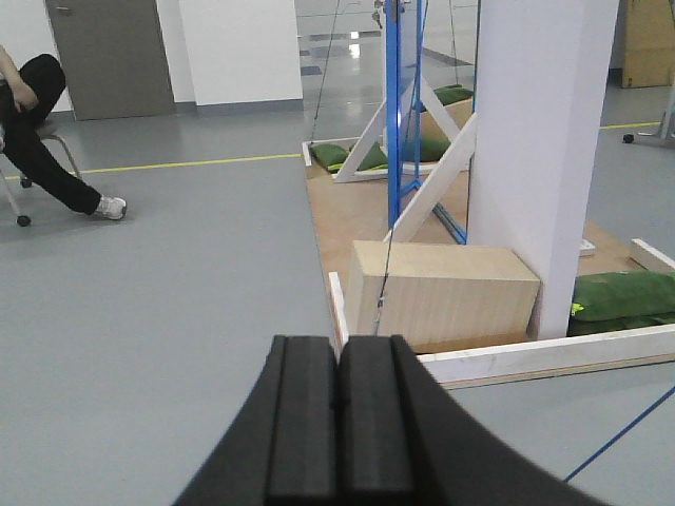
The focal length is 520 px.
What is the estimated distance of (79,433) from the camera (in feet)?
4.53

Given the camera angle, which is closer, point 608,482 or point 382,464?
point 382,464

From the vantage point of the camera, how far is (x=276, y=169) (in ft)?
11.12

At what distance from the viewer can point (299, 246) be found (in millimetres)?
2335

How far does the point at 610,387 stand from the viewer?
4.667 ft

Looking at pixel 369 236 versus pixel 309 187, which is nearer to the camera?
pixel 369 236

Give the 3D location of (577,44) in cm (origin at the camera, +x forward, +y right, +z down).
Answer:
(116.3, 53.0, -42.3)

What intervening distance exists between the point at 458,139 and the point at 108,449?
56.18 inches

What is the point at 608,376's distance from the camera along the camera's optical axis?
4.782ft

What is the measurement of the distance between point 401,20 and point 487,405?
1339 mm

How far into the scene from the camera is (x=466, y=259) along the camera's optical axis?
4.960ft

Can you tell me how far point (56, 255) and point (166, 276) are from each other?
0.64 metres

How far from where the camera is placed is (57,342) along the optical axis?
1.77m

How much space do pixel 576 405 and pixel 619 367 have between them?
22.2cm

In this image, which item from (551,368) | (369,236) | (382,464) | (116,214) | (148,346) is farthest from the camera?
(116,214)

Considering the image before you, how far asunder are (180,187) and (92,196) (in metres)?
0.61

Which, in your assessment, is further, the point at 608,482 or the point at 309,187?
the point at 309,187

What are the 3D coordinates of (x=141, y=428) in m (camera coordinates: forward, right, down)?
(1.384, -0.514, 0.508)

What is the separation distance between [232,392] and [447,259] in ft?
2.36

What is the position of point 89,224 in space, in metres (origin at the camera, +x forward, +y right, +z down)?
(2.732, -1.290, -0.061)

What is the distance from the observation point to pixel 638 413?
4.265 feet

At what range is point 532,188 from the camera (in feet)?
4.79

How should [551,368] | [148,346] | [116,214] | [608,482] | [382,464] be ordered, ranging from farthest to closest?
[116,214], [148,346], [551,368], [608,482], [382,464]
